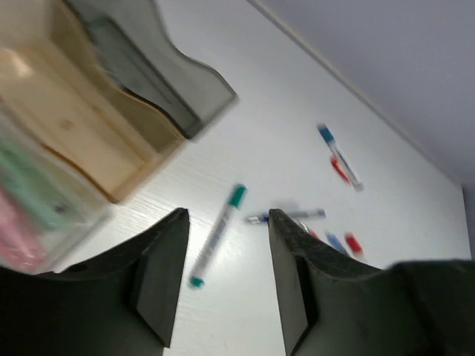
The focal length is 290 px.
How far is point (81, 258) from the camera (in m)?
0.232
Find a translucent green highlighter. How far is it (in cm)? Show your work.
Location: (47, 205)
Endpoints: (15, 200), (43, 174)
Apparent span = sqrt((43 - 15)**2 + (200 - 174)**2) = 38 px
Real span ~ 2.7 cm
Depth = focal length * real span / apparent span = 290 * 2.7 / 38 = 20.6 cm
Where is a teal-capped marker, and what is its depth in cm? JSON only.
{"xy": [197, 281], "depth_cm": 27.8}
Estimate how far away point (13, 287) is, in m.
0.040
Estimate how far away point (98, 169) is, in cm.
25.7
